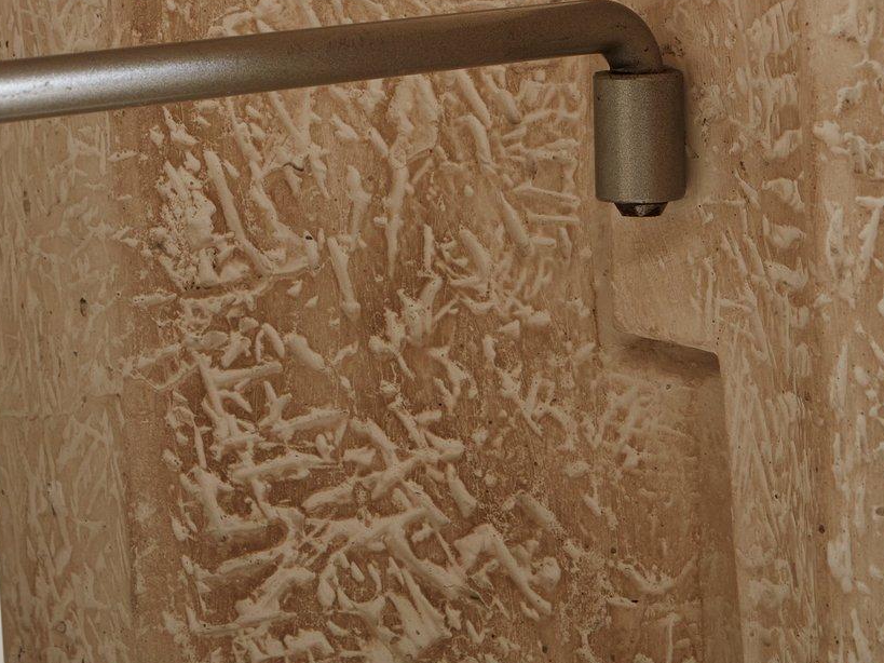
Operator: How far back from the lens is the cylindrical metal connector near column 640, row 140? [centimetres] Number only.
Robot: 68.7
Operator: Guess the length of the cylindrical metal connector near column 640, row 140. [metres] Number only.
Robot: 0.032
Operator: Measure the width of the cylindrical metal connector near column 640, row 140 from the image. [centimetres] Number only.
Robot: 2.0
